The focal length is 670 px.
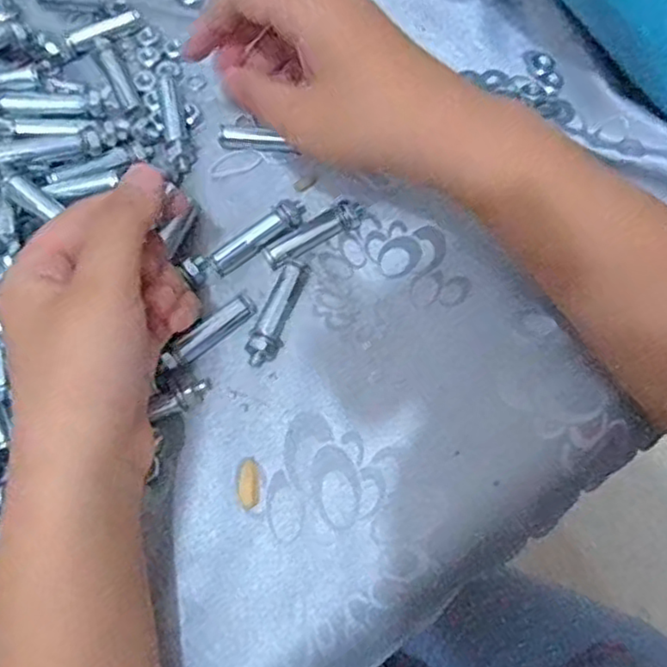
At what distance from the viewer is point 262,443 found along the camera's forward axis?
0.304 metres

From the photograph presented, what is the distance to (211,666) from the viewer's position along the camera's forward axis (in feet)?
0.891

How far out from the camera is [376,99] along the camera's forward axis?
0.270m

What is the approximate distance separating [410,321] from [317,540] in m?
0.110

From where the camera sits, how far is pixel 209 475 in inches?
11.80

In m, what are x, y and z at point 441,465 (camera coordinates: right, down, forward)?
(0.048, 0.059, 0.301)

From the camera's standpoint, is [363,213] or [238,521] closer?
[238,521]

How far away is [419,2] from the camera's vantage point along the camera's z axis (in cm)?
39.3

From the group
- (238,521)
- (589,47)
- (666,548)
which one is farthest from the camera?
(666,548)

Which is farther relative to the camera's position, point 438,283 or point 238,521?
point 438,283

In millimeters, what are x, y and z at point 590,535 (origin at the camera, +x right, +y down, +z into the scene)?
(394, 310, 1027)

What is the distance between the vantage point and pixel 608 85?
360 mm

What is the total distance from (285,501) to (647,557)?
90.2cm

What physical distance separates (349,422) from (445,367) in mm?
52

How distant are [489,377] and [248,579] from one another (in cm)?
14.0

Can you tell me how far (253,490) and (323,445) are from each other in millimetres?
37

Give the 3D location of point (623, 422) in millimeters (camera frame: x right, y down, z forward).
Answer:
(132, 40, 306)

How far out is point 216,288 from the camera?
1.080ft

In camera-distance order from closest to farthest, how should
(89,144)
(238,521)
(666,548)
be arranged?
(238,521) < (89,144) < (666,548)

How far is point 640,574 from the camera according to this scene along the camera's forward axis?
1002 mm

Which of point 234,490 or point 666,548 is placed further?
point 666,548

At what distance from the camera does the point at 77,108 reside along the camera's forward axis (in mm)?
347

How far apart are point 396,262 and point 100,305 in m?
0.154
